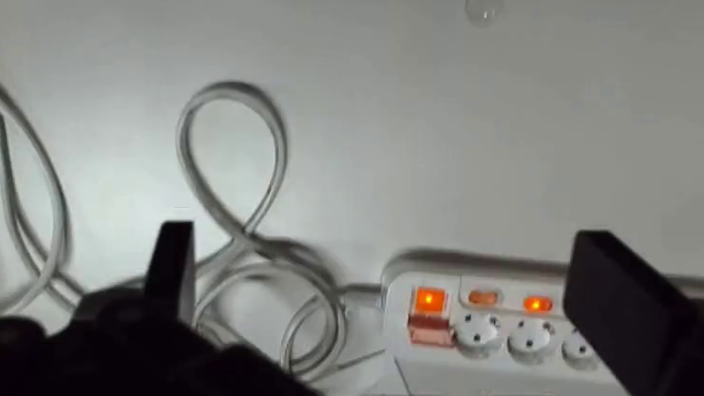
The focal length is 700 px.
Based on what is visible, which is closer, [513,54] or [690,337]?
[690,337]

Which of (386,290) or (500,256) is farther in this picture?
(500,256)

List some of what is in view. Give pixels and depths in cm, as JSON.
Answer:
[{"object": "strip", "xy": [508, 301], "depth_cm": 57.2}]

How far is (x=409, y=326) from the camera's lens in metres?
0.57

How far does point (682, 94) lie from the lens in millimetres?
583

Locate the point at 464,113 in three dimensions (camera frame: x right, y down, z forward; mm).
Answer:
(88, -68, 574)

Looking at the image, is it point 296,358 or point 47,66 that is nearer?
point 47,66

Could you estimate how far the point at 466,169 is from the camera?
58.4cm

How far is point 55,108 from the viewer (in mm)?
549

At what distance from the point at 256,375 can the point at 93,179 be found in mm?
516

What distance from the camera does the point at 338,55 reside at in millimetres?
557

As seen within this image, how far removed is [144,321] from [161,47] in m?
0.47

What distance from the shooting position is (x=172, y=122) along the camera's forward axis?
559mm

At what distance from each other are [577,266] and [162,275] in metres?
0.10

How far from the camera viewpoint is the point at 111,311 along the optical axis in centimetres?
11.1

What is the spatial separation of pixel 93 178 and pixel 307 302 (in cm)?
21.0

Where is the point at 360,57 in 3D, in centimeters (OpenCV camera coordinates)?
(0.6, -11.3, 55.9)

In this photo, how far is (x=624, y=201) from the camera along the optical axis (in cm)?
59.8
